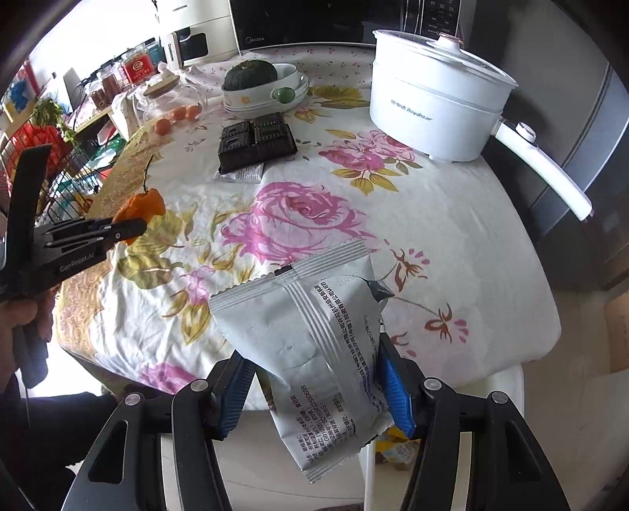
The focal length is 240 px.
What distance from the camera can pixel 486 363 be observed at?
0.616ft

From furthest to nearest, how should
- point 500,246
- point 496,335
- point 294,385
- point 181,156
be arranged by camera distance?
1. point 181,156
2. point 500,246
3. point 496,335
4. point 294,385

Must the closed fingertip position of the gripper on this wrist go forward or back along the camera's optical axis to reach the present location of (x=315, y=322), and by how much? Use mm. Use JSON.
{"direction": "back", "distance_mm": 37}

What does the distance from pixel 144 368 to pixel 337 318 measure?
244mm

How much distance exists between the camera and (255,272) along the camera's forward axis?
0.799 ft

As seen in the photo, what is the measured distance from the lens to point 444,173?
0.302 meters

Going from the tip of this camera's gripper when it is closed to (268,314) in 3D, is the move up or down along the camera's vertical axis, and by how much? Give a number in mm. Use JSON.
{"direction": "up", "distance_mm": 22}

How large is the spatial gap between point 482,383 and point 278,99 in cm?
48.2

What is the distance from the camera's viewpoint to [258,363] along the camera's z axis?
90 millimetres

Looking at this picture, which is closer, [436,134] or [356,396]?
[356,396]

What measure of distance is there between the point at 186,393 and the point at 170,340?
7.27 inches

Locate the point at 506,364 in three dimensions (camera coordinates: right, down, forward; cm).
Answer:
(20.3, 9.3, 18.6)

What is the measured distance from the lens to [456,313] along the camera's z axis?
8.37 inches

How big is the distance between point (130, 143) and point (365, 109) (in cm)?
55.6

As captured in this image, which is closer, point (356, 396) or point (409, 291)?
point (356, 396)

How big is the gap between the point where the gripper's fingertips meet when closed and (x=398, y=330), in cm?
10.9

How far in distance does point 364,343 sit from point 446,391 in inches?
1.60

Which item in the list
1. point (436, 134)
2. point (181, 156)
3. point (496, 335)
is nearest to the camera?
point (496, 335)

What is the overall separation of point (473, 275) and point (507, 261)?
69 millimetres

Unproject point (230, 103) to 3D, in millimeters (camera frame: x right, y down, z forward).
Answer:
(-156, -316, 339)

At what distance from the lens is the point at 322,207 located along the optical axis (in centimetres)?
27.4

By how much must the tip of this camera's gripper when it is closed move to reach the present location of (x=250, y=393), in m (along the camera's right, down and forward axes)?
(-0.061, 0.069, 0.066)

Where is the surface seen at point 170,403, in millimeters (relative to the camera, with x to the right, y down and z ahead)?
(-51, 44, 65)

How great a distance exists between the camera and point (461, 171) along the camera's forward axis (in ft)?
1.007

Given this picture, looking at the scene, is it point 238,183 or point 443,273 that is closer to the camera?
point 443,273

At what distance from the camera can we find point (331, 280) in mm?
102

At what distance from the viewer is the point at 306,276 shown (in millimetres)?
103
